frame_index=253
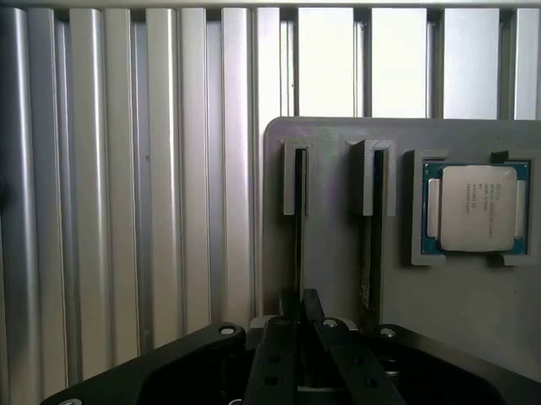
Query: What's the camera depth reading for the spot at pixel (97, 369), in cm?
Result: ~18.3 cm
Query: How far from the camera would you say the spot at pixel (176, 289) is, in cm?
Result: ~18.3 cm
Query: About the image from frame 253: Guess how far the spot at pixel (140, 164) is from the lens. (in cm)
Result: ~18.2 cm
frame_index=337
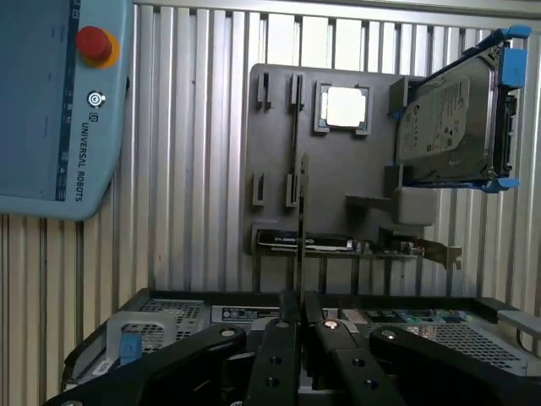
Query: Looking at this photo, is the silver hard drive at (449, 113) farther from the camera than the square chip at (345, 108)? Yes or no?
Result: no
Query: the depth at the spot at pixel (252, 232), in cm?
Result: ~36.1 cm
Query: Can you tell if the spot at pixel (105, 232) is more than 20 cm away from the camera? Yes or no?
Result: yes
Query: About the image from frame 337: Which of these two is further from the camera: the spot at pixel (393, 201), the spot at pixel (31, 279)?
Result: the spot at pixel (31, 279)
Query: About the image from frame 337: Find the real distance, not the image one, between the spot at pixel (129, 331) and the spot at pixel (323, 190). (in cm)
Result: ~24.3 cm
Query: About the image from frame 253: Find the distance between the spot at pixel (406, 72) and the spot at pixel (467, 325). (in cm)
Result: ~14.1 cm
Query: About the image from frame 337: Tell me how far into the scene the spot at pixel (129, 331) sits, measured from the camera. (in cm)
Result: ~24.5 cm
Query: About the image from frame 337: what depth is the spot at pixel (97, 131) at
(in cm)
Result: ~33.0 cm
